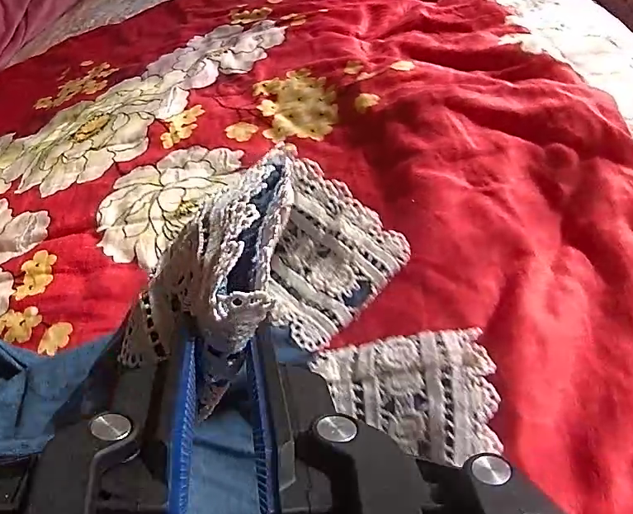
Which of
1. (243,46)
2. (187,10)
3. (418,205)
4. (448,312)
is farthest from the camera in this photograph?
(187,10)

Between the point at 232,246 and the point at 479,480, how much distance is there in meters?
0.073

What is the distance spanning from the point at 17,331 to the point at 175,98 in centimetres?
24.0

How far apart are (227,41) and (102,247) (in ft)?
0.927

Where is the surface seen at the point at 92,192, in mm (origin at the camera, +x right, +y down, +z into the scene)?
(-161, -45, 339)

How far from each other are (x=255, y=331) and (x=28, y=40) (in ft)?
3.092

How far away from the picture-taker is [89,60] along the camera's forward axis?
547 mm

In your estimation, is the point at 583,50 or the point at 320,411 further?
the point at 583,50

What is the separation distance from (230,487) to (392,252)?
0.421 ft

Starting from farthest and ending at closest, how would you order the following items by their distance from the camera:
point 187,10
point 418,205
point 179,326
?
point 187,10, point 418,205, point 179,326

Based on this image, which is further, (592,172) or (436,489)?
(592,172)

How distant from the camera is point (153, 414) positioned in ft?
0.267

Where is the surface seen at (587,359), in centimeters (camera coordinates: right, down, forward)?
(11.7, 4.5, 19.3)

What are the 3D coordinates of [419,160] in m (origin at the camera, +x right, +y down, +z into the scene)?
(0.058, -0.052, 0.275)

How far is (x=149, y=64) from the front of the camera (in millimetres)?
482

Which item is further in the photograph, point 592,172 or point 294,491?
point 592,172

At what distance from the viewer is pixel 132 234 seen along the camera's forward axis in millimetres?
307

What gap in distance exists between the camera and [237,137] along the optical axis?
1.171 feet

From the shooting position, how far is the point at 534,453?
0.561 ft

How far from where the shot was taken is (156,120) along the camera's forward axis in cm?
38.6

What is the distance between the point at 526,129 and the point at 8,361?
316mm

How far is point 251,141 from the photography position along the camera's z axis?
1.152ft

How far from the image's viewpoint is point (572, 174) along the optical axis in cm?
24.9
